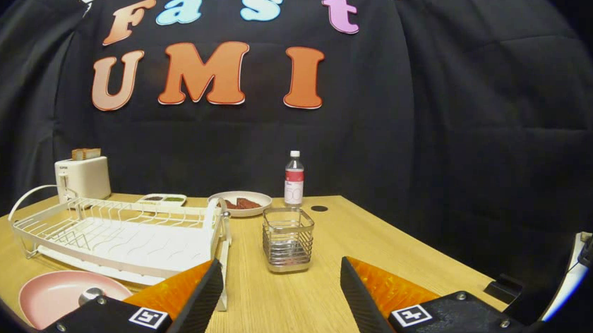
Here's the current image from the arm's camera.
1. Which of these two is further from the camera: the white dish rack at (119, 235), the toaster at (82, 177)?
The toaster
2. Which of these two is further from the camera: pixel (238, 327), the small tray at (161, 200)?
The small tray at (161, 200)
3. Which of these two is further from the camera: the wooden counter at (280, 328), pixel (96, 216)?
Pixel (96, 216)
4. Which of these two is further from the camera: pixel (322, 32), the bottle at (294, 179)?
Pixel (322, 32)
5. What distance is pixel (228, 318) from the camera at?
About 208 millimetres
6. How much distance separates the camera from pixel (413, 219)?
About 917 millimetres
